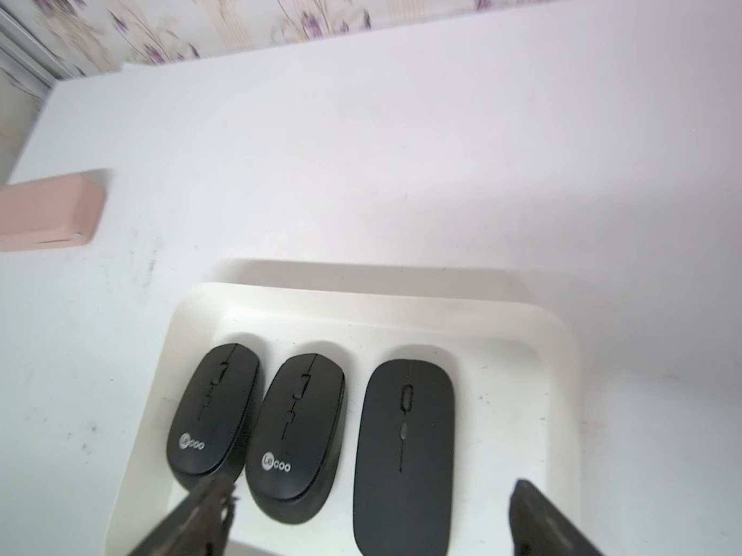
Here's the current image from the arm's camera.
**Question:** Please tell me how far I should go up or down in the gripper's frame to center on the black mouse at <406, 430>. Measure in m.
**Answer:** The up/down move of the end effector in its own frame that lines it up with the black mouse at <406, 430> is 0.079 metres down.

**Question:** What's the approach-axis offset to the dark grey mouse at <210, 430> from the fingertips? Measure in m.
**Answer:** Estimated 0.117 metres.

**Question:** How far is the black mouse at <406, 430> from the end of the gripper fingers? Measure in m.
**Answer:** 0.129 metres from the fingertips.

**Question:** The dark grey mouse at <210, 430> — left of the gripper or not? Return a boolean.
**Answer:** True

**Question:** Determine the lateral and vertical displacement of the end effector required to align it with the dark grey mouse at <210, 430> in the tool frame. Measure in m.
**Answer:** Move the gripper 0.102 metres to the left and 0.100 metres down.

